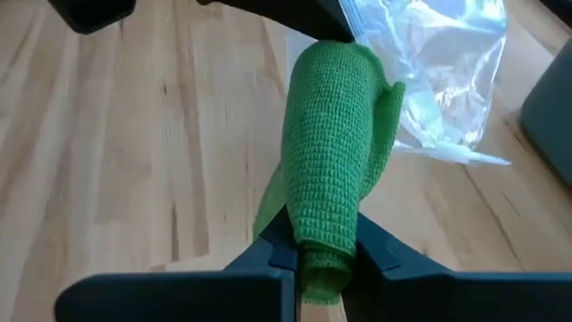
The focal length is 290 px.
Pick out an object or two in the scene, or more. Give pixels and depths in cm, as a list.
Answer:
- rolled green bandage (332,142): 9.0 cm

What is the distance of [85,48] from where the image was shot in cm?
32.4

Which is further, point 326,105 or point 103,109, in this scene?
point 103,109

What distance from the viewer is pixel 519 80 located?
0.988 feet

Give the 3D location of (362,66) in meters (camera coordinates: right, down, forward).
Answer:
(0.029, -0.039, 0.117)

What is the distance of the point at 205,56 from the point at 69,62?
147 millimetres

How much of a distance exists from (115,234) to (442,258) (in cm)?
24.4

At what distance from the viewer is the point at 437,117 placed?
150 millimetres

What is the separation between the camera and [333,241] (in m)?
0.072

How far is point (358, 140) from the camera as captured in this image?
9.7 cm

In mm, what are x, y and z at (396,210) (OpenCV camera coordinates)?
(83, 38, 228)

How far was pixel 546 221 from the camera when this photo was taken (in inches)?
8.80

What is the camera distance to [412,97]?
0.472ft

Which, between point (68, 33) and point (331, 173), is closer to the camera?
point (331, 173)

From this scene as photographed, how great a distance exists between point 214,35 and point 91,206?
0.732ft

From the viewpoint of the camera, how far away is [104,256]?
0.685 ft

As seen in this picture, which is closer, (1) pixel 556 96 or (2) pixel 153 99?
(1) pixel 556 96

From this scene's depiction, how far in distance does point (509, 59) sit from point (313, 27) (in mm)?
302
